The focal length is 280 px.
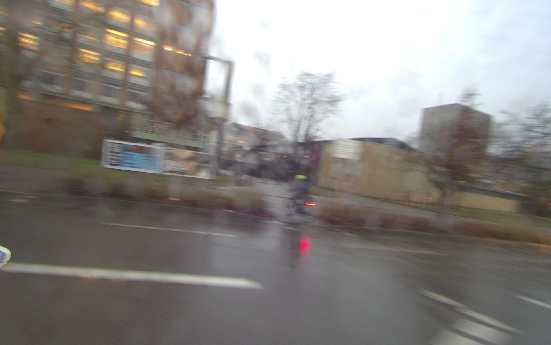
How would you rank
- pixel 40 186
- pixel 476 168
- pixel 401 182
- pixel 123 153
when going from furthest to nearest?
1. pixel 401 182
2. pixel 123 153
3. pixel 476 168
4. pixel 40 186

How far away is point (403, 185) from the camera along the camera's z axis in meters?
33.8

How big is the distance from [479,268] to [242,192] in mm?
7919

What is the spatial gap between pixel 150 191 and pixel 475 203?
149 feet

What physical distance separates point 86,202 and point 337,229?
873 cm

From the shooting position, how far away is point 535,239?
13.7m

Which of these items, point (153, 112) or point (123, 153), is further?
point (123, 153)

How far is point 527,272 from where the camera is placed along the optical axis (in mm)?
7397

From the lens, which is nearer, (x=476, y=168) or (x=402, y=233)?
(x=402, y=233)

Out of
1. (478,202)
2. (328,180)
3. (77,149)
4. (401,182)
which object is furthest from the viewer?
(478,202)

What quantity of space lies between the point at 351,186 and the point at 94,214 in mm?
27796

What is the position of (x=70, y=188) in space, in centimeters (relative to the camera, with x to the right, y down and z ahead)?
(-683, 27, 938)

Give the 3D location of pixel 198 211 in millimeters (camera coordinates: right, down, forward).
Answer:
(-2716, 1042, 9825)

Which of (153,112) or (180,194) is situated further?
(180,194)

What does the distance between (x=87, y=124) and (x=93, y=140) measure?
3414 millimetres

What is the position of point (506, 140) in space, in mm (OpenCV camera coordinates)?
(16164, -2675, 19900)

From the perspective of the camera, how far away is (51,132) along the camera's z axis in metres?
28.3

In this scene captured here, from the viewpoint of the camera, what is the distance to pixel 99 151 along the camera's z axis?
86.8 ft

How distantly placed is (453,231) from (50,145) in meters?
35.0

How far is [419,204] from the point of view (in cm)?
2865

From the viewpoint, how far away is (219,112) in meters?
26.8

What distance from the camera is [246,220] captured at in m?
10.4

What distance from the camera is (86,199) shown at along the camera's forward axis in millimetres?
9136
